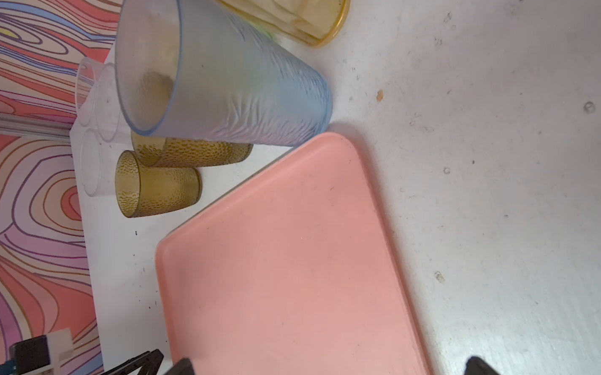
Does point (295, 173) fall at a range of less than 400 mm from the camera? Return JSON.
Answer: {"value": true}
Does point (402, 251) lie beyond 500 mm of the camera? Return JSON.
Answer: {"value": false}
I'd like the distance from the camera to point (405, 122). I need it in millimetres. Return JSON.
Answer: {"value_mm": 212}
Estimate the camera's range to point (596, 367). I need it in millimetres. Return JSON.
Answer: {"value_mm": 134}
